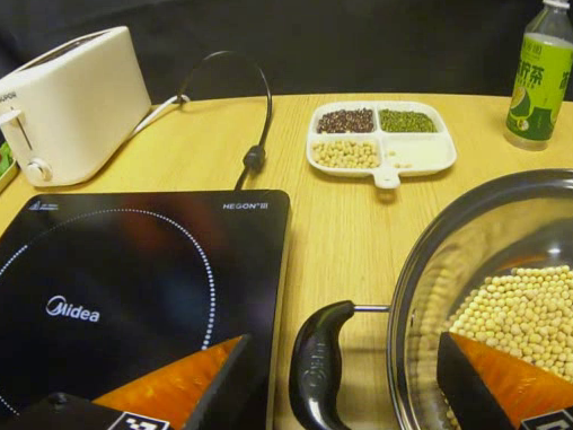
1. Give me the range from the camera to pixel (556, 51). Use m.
0.253 meters
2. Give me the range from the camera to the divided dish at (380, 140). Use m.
0.369 meters
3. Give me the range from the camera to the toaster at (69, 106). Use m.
0.341 meters
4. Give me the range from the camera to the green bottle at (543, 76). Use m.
0.280 meters
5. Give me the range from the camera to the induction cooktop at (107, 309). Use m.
0.207 meters
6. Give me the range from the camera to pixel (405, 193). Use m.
0.322 meters
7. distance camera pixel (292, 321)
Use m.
0.241 meters
